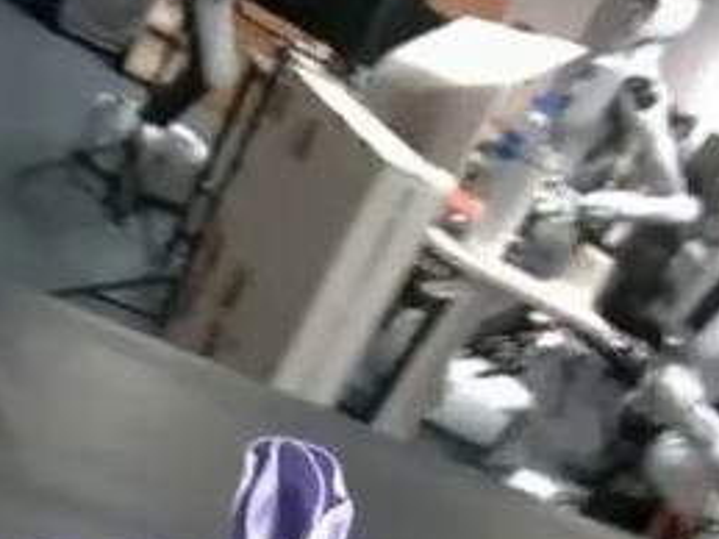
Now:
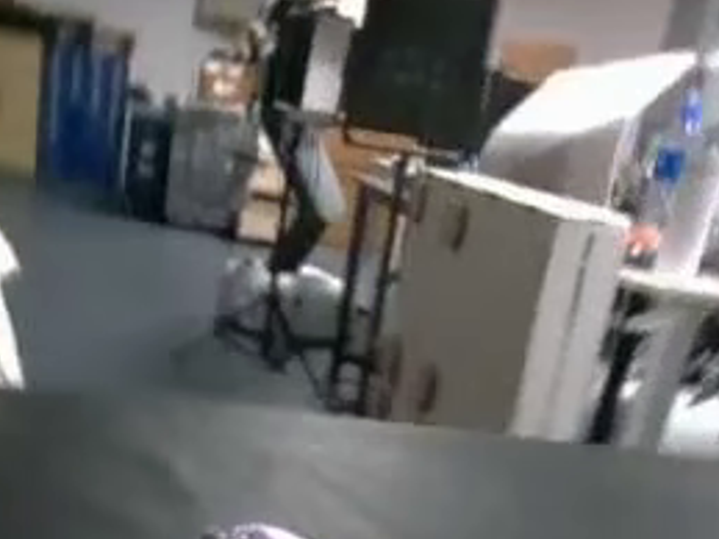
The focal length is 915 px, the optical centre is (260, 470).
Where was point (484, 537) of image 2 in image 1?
[111, 449]
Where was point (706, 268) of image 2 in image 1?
[511, 255]
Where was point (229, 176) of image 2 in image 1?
[128, 1]
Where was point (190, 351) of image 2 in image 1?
[34, 174]
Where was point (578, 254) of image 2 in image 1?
[393, 204]
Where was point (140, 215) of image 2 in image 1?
[31, 10]
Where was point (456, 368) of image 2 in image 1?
[263, 275]
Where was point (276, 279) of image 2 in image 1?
[141, 128]
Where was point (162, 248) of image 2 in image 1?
[42, 55]
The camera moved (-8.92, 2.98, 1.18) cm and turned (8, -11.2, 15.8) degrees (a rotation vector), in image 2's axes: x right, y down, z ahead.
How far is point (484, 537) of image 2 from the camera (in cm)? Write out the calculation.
Same point in image 1: (111, 449)
Lens distortion: small
Corrected for the turn = (111, 449) rotated by (-8, 11.2, -15.8) degrees = (306, 592)
Shift in x = 306 - 484 = -178 px
Pixels from centre = 306 - 260 = 46 px
Depth = (focal length × move right - pixels from centre × move ahead) / shift = (915 × (-8.92) - 46 × 1.18) / (-178) = (-8161.8 - 54.28) / (-178) = -8216.08 / (-178) = 46.2 cm
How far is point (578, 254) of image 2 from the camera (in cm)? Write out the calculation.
Same point in image 1: (393, 204)
Lens distortion: small
Corrected for the turn = (393, 204) rotated by (-8, 11.2, -15.8) degrees = (511, 278)
Shift in x = 511 - 578 = -67 px
Pixels from centre = 511 - 260 = 251 px
Depth = (focal length × move right - pixels from centre × move ahead) / shift = (915 × (-8.92) - 251 × 1.18) / (-67) = (-8161.8 - 296.18) / (-67) = -8457.98 / (-67) = 126.2 cm
